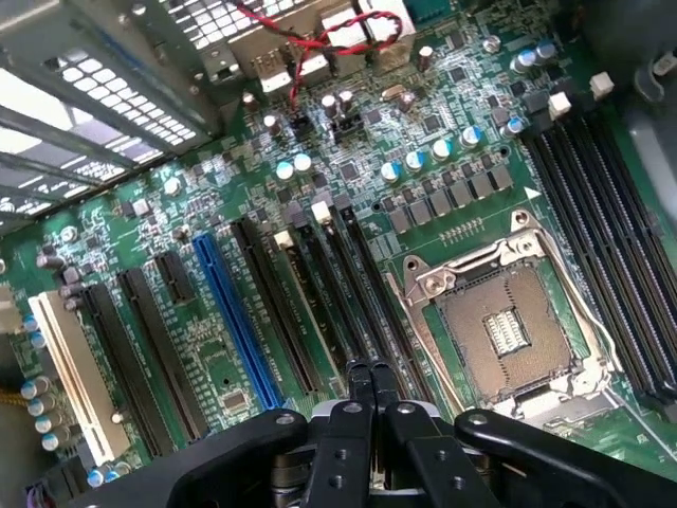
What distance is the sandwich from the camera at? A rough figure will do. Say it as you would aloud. no sandwich visible
Not the pixel distance, the real one: how far is the motherboard at (422, 159) from pixel (246, 91)? A rough figure will do. Say it as you would aloud. nine centimetres
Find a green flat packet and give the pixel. no green flat packet in this image
From the camera, how far is pixel (630, 59)? A rough figure will do. Say it as you would aloud. eighteen centimetres
From where this photo was taken, how far away is pixel (359, 217)? A rough figure will do. Say it as you would aloud. twenty centimetres
